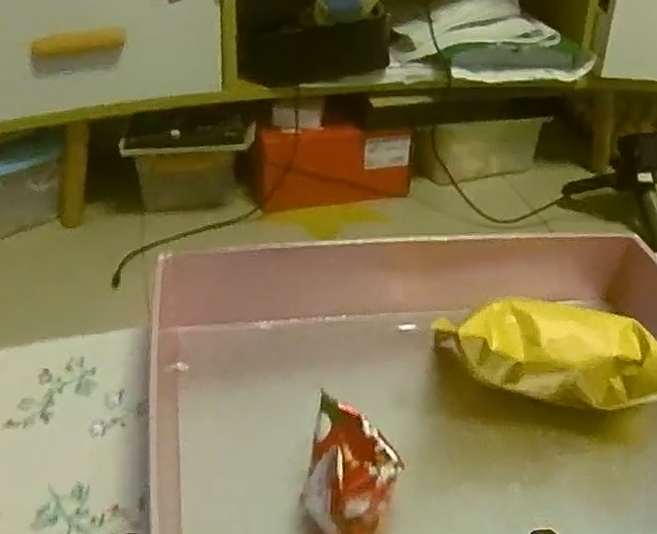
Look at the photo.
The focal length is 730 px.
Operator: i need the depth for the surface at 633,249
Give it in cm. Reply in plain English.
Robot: 37.8 centimetres from the camera.
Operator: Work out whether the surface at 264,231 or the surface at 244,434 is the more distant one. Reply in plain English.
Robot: The surface at 264,231 is the more distant one.
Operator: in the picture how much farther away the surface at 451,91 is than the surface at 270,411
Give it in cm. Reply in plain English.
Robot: By about 73.3 centimetres.
